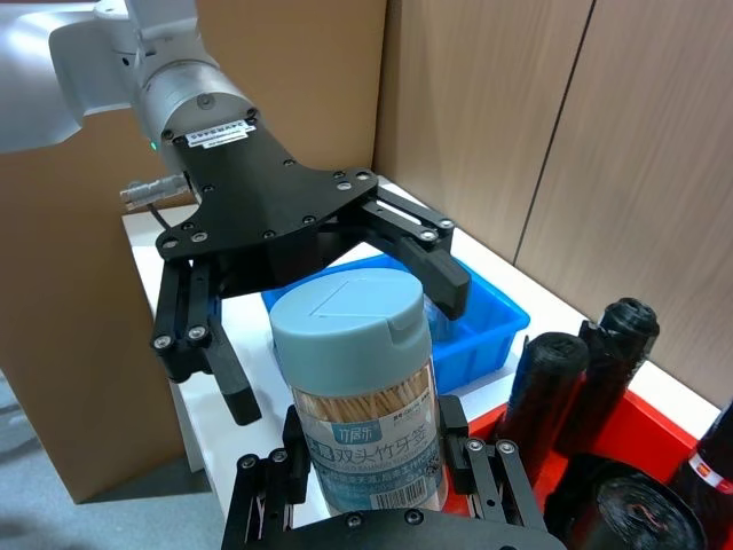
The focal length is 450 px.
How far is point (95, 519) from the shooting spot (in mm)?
949

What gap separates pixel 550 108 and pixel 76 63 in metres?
0.513

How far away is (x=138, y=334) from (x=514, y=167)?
2.330 ft

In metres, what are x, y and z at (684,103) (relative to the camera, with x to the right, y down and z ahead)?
(0.317, -0.170, 0.443)

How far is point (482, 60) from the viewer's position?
639mm

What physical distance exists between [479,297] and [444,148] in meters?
0.337

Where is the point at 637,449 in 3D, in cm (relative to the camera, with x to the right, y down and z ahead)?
(23.7, 15.1, 38.8)

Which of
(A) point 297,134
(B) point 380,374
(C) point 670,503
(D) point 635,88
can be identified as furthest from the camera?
(A) point 297,134

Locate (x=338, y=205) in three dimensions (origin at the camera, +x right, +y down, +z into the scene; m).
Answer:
(-0.010, -0.027, 0.174)

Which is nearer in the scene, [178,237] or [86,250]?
[178,237]

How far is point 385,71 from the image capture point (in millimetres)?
830

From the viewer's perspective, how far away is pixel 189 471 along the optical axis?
1031 mm

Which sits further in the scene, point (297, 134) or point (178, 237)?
point (297, 134)

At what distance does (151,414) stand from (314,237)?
3.095 ft

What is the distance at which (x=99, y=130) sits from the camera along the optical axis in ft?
2.071

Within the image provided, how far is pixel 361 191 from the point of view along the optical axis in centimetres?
18.1

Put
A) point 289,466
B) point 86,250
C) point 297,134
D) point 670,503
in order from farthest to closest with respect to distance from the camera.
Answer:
point 297,134 → point 86,250 → point 670,503 → point 289,466

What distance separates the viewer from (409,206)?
0.184 meters

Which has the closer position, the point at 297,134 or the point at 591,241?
the point at 591,241

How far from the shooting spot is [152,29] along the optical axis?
0.691ft

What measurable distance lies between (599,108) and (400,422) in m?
0.525

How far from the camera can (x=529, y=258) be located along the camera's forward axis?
65.5 centimetres

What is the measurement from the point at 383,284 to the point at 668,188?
473 mm
